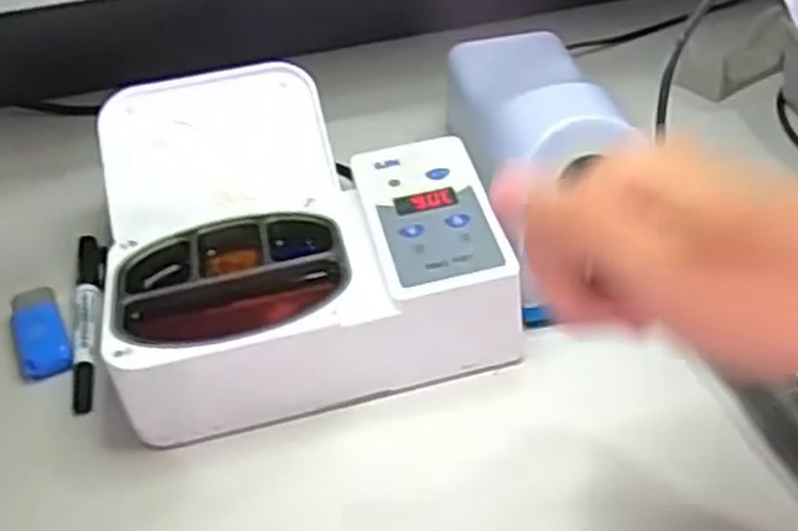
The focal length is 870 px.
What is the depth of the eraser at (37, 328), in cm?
45.9
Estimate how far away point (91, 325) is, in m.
0.465
